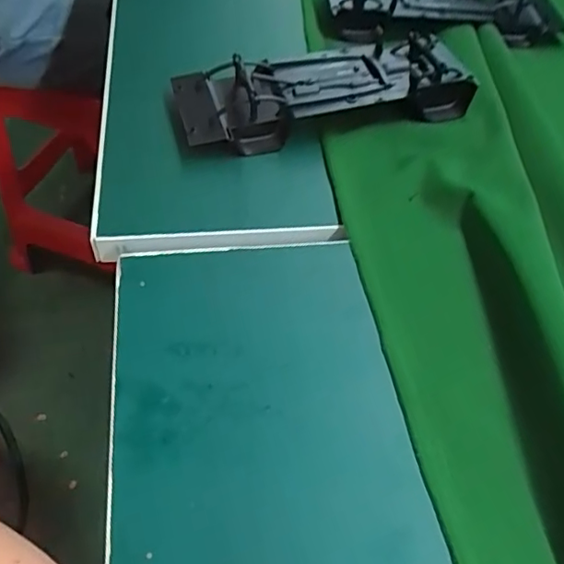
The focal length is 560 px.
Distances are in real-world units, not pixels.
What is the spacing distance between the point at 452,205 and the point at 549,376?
4.80 inches

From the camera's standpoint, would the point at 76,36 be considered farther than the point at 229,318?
Yes

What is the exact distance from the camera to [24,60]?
760 millimetres

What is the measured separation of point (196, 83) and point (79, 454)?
807mm

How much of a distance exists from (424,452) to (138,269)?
0.164 m

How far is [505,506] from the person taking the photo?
0.231 m

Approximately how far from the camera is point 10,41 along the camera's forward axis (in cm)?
74.2

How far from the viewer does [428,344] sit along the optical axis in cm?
27.8

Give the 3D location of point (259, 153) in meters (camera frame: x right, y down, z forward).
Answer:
(-0.015, -0.083, 0.363)

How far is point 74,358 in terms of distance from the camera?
103.6cm

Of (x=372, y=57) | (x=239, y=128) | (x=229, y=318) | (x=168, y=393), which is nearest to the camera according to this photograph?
(x=168, y=393)

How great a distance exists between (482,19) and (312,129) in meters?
0.196

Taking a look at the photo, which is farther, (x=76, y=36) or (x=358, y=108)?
(x=76, y=36)

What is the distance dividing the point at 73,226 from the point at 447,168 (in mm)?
874

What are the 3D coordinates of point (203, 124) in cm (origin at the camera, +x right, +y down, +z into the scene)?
(-4.9, -9.9, 35.4)

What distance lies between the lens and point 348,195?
13.04 inches

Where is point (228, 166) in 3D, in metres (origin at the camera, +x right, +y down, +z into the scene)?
(-0.034, -0.074, 0.359)

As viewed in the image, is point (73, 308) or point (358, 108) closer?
point (358, 108)

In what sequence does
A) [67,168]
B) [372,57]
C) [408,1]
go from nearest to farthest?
1. [372,57]
2. [408,1]
3. [67,168]

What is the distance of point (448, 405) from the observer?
259 mm

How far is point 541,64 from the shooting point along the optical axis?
0.434m

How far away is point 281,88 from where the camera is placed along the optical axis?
36.3 centimetres

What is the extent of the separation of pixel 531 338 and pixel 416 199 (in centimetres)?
11.7
